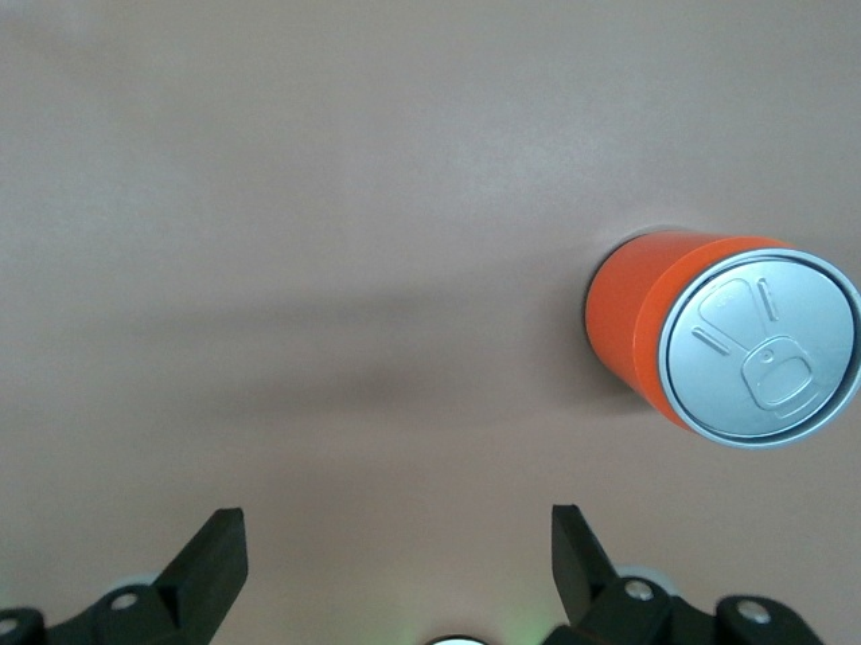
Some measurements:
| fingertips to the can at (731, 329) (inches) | 14 |
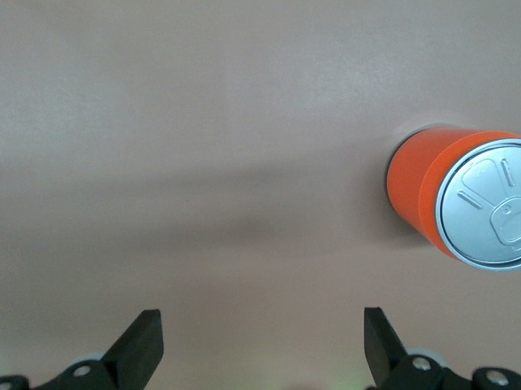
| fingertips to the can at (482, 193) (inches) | 14 |
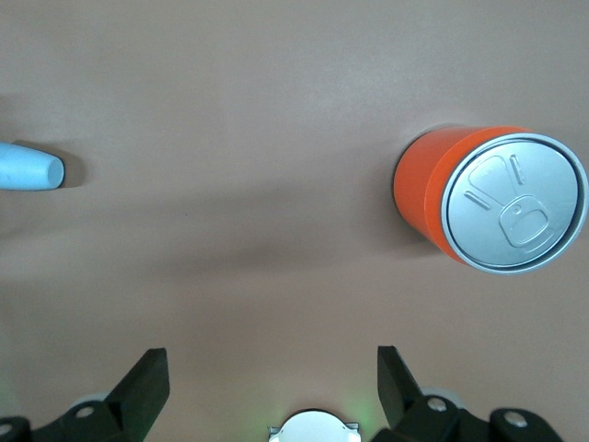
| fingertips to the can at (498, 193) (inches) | 14 |
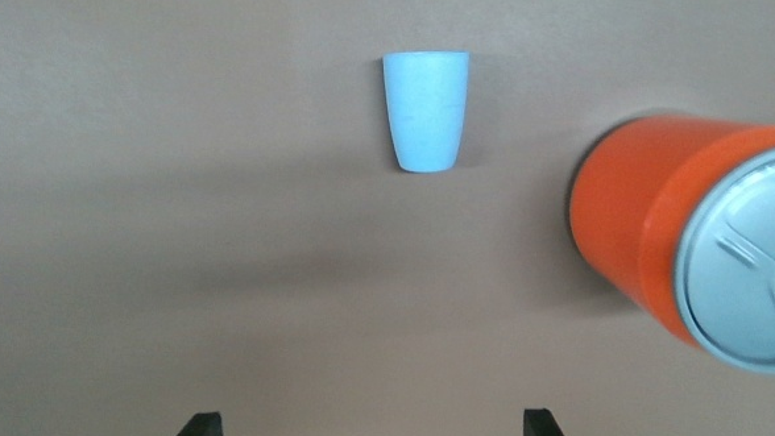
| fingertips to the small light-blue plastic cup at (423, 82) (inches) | 13 |
